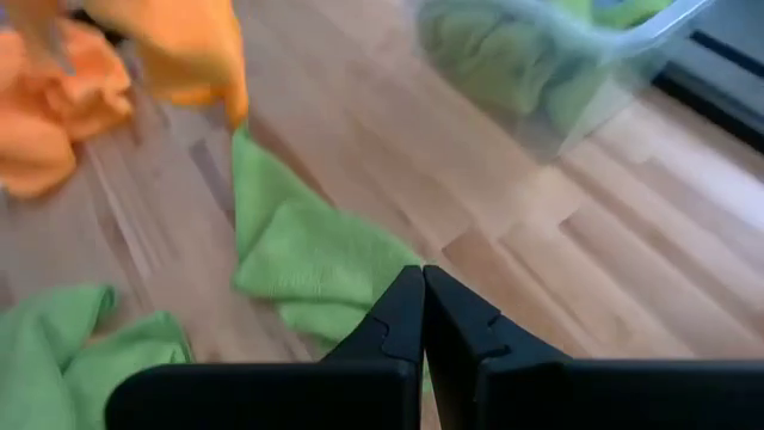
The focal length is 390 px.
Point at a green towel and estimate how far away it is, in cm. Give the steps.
Position in the image: (322, 262)
Opposite edges: (254, 296), (324, 202)
Size in pixels = sqrt((324 - 254)^2 + (296 - 202)^2) = 117 px
Actual size: about 9.9 cm
Depth = focal length * actual size / size in pixels = 390 * 9.9 / 117 = 33.0 cm
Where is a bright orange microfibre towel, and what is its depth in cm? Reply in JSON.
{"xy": [60, 108], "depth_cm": 41.0}
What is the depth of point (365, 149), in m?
0.379
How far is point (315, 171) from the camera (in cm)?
37.4
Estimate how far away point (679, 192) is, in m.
0.328
